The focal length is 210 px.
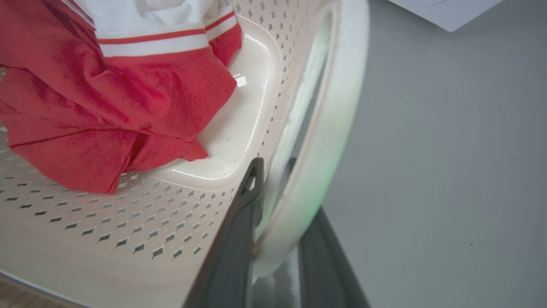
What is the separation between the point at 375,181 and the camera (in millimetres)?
421

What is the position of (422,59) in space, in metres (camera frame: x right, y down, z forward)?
(0.294, -0.187, 0.412)

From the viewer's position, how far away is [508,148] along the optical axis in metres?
0.417

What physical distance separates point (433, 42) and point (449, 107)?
0.440 ft

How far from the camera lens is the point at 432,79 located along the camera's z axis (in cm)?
41.4

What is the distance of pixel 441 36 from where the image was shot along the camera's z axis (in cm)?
41.0

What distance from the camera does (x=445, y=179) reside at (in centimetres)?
41.9

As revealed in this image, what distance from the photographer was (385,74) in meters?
0.414

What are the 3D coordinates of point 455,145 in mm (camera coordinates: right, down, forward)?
(363, -17, 418)

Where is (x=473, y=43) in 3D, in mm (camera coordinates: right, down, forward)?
(403, -224, 410)

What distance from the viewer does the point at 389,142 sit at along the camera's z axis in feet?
1.372

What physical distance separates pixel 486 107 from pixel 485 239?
0.270 m

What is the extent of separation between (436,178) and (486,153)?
118 mm

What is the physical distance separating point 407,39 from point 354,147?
0.238m

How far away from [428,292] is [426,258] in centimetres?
7.2

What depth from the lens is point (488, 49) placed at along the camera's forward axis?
411mm

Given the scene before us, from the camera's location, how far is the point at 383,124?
0.417 metres

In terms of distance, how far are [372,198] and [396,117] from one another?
0.166 metres
